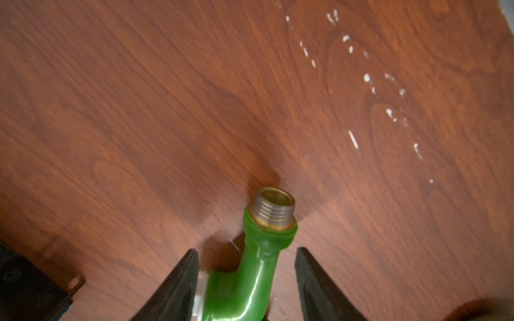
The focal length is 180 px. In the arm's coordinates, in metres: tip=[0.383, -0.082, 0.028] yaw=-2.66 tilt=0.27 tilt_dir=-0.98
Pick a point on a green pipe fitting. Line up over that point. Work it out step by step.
Green pipe fitting: pixel (261, 266)
Going straight down, the gripper lands at: (251, 261)
Offset right in the image ≈ 0.005 m
Offset up in the image ≈ 0.002 m
Image right, in the arm's axes = (cos(yaw), sin(yaw)) = (cos(-2.66), sin(-2.66)) = (-0.886, -0.463)
Image up, in the arm's axes = (-sin(yaw), cos(yaw)) = (0.463, -0.886)
Move = offset right × image right + offset up × image up = 0.005 × (-0.886, -0.463) + 0.002 × (0.463, -0.886) = (-0.004, -0.004) m
Target = tip + move = (0.383, -0.082) + (-0.004, -0.004) = (0.379, -0.086) m
Distance to move = √((-0.004)² + (-0.004)²) = 0.006 m
Already lined up (within 0.02 m)? 0.006 < 0.02, so yes
